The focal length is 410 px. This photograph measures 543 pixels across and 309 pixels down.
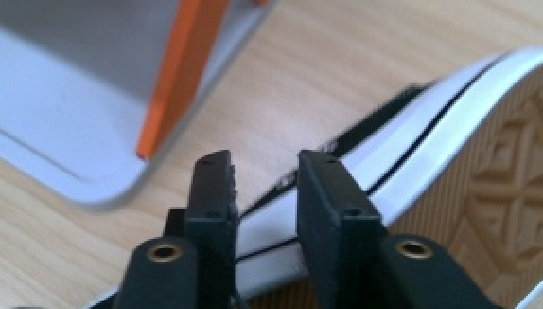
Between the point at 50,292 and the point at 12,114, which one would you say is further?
the point at 12,114

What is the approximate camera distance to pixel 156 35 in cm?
20.7

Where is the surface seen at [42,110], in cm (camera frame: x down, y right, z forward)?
(-2.0, -10.5, 18.0)

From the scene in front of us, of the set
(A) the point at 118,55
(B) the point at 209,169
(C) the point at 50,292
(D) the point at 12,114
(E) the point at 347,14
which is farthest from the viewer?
(E) the point at 347,14

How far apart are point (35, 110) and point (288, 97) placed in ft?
0.401

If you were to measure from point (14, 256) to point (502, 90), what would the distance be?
7.44 inches

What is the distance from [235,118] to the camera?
0.204 metres

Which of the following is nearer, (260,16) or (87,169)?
(87,169)

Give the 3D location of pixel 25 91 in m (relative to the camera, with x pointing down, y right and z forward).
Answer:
(-0.030, -0.116, 0.183)

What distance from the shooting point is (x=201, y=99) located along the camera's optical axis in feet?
0.667

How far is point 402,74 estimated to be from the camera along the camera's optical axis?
0.755 feet

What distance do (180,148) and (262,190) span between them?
0.043 metres

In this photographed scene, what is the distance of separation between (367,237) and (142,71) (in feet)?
0.513

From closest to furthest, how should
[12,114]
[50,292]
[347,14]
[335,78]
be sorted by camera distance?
[50,292] → [12,114] → [335,78] → [347,14]

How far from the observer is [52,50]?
0.639 feet

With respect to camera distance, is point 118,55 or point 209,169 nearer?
point 209,169

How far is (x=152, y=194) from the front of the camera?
181 millimetres

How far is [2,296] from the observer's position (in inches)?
6.05

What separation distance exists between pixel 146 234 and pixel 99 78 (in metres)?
0.079

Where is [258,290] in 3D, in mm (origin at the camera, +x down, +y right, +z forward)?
(31, -3, 93)

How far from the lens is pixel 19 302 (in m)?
0.154

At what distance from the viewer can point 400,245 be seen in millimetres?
72

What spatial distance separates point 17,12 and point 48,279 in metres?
0.139
